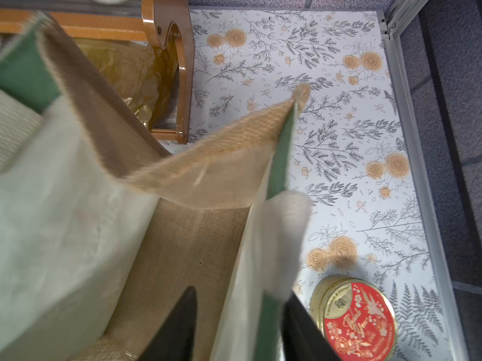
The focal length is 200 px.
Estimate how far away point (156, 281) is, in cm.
28.8
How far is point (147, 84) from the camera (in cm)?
29.4
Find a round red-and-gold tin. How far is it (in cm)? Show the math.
Location: (357, 318)
Edges: (317, 318), (395, 318)
Size in the image = 395 - 317 = 78 px
True size ≈ 10.2 cm
Depth = focal length · true size / size in the image = 200 · 10.2 / 78 = 26.2 cm
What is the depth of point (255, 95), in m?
0.367
